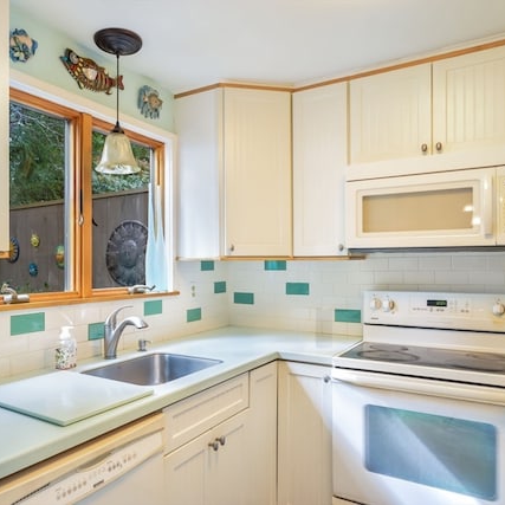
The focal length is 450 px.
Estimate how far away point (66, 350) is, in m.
1.779
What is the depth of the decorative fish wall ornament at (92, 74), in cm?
200.8
